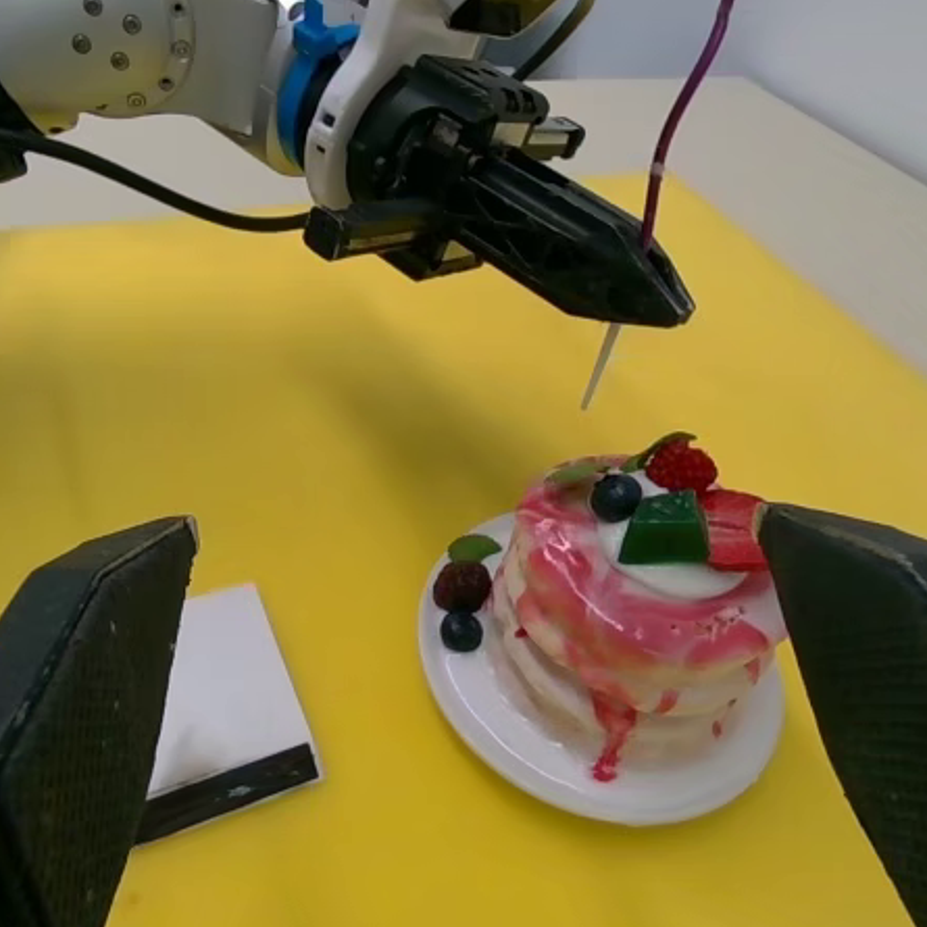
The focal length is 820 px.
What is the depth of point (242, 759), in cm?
23.7
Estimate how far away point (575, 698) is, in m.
0.22
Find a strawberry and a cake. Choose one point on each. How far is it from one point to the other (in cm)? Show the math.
Strawberry: at (732, 511), depth ≈ 21.2 cm
Cake: at (634, 609), depth ≈ 20.1 cm
Gap in the image plane ≈ 3.7 cm
Depth gap = 21.2 - 20.1 = 1.1 cm
Straight-line distance = √(gap in the image plane² + depth gap²) = √(3.7² + 1.1²) = 3.9 cm
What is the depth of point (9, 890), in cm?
5.9
